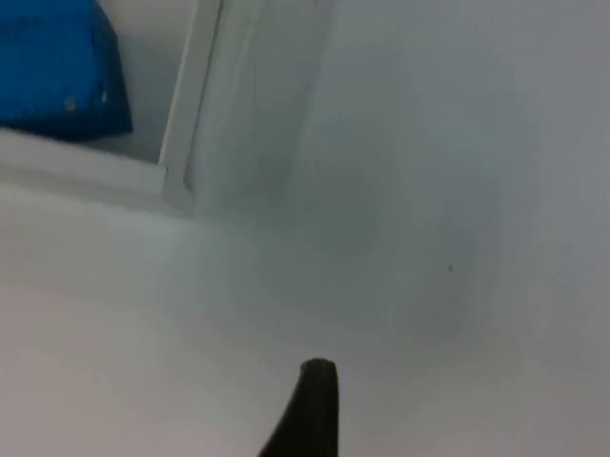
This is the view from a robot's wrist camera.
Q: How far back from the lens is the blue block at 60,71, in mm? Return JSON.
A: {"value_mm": 250}
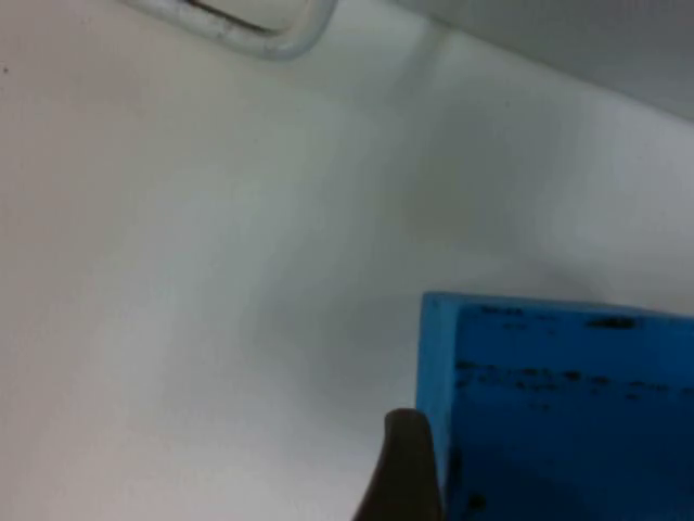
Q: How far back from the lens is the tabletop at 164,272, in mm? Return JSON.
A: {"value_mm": 177}
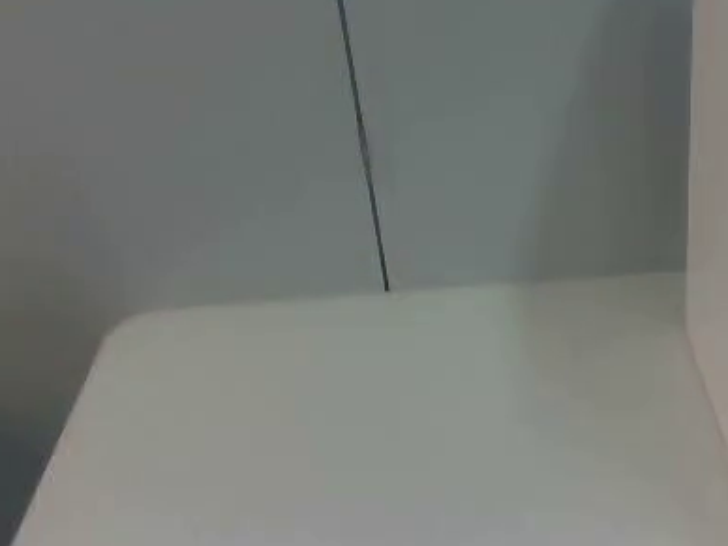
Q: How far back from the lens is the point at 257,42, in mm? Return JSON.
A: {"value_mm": 780}
